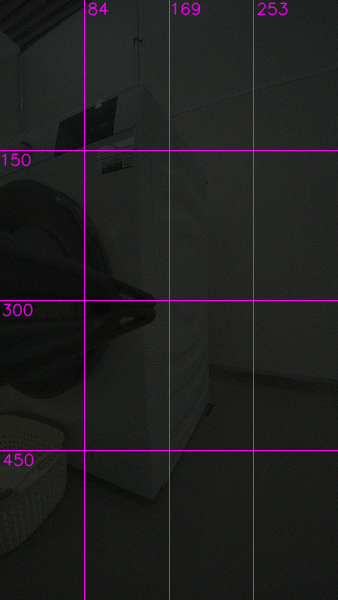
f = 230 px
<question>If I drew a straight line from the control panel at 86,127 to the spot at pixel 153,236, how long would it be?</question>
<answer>~10.2 inches</answer>
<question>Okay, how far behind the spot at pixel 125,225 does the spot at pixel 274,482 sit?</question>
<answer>I'd say 3.8 inches.</answer>
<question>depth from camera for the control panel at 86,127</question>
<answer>The control panel at 86,127 sits about 17.6 inches away.</answer>
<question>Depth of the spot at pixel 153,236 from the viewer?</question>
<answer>17.6 inches from the camera.</answer>
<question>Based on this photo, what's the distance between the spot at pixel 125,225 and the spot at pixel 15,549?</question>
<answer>Approximately 23.9 inches.</answer>
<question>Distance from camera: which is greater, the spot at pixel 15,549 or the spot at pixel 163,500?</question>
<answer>Probably the spot at pixel 163,500.</answer>
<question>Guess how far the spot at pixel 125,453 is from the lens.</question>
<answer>Approximately 18.2 inches.</answer>
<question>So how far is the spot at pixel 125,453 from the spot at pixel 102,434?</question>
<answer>~2.4 inches</answer>
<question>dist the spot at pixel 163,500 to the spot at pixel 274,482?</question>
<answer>Just about 10.3 inches.</answer>
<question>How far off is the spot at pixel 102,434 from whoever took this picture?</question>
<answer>About 18.8 inches.</answer>
